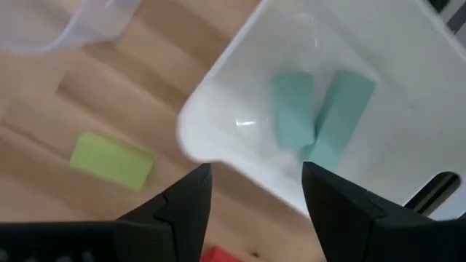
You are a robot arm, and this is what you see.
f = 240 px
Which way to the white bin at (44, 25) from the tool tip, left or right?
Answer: Left.
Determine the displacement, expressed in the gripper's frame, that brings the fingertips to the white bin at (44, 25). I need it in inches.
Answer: Left 6.2 in, then up 2.7 in, then forward 3.9 in.
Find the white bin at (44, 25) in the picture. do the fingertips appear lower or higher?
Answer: Lower.
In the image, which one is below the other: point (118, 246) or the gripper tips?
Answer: Point (118, 246).
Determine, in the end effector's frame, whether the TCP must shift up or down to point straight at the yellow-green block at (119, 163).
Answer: Down.
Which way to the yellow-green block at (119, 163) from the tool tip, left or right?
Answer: Left.
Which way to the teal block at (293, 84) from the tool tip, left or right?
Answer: Right.
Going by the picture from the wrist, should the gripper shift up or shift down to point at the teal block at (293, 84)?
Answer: Up.
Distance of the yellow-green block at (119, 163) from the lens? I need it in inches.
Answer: Approx. 7.8 in.
